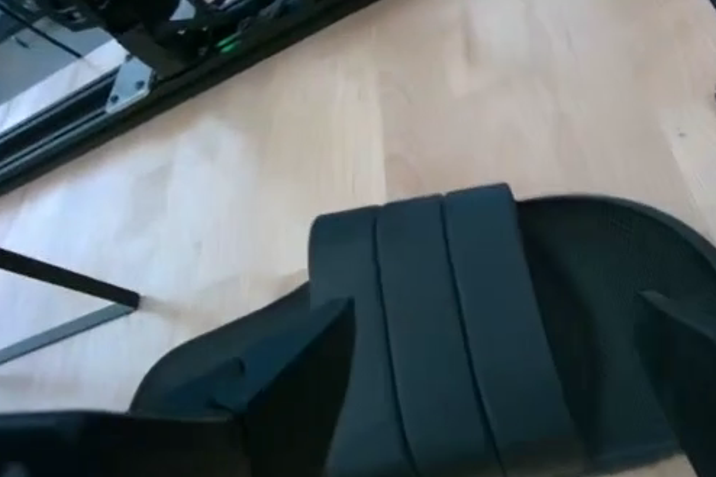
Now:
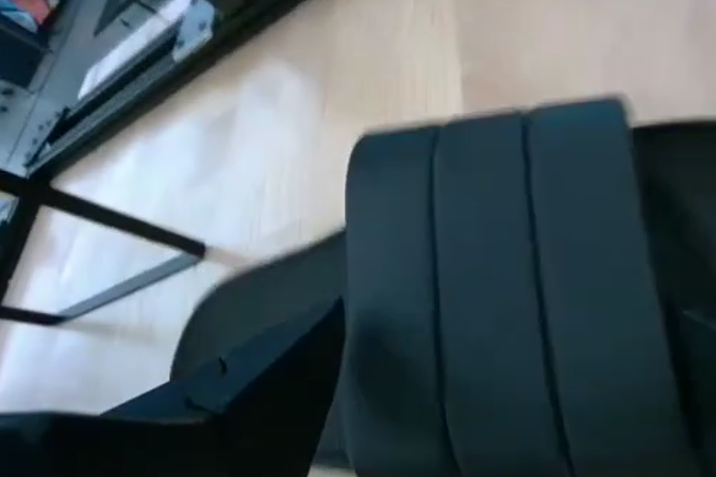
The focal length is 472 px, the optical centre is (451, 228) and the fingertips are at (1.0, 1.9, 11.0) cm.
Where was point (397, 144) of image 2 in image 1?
[347, 222]
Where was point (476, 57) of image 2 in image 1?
[397, 137]
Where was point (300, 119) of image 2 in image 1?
[238, 180]
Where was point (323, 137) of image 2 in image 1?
[261, 197]
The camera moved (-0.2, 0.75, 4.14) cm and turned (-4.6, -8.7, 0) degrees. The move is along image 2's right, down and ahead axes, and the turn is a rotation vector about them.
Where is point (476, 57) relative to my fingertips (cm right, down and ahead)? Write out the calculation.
In image 1: (397, 137)
Lens distortion: small
With the camera's turn undone = (397, 137) rotated by (4.6, 8.7, 0) degrees = (469, 98)
Parallax in y = 98 − 57 = 41 px
Pixels from centre = 98 − 228 = -130 px
Depth = (focal length × move down − pixels from centre × move ahead) ÷ parallax = (472 × 0.75 − (-130) × 4.14) ÷ 41 = (354 − (-538.2)) ÷ 41 = 892.2 ÷ 41 = 21.8 cm
Right of the camera = (x − centre x) × depth ÷ focal length = (476 − 451) × 21.8 ÷ 472 = 1.2 cm
Down from the camera = (y − centre y) × depth ÷ focal length = (57 − 228) × 21.8 ÷ 472 = -7.9 cm
Offset = (right, down, depth) − fingertips = (1.2, -7.9, 21.8) − (1.0, 1.9, 11.0) = (0.2, -9.8, 10.8) cm
Between the fingers? no
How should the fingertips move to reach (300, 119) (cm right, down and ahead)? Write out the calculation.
In image 1: (238, 180)
Lens distortion: small
With the camera's turn undone = (238, 180) rotated by (4.6, 8.7, 0) degrees = (318, 145)
Parallax in y = 145 − 119 = 26 px
Pixels from centre = 145 − 228 = -83 px
Depth = (focal length × move down − pixels from centre × move ahead) ÷ parallax = (472 × 0.75 − (-83) × 4.14) ÷ 26 = (354 − (-343.62)) ÷ 26 = 697.62 ÷ 26 = 26.8 cm
Right of the camera = (x − centre x) × depth ÷ focal length = (300 − 451) × 26.8 ÷ 472 = -8.6 cm
Down from the camera = (y − centre y) × depth ÷ focal length = (119 − 228) × 26.8 ÷ 472 = -6.2 cm
Offset = (right, down, depth) − fingertips = (-8.6, -6.2, 26.8) − (1.0, 1.9, 11.0) = (-9.6, -8.1, 15.8) cm
Between the fingers? no
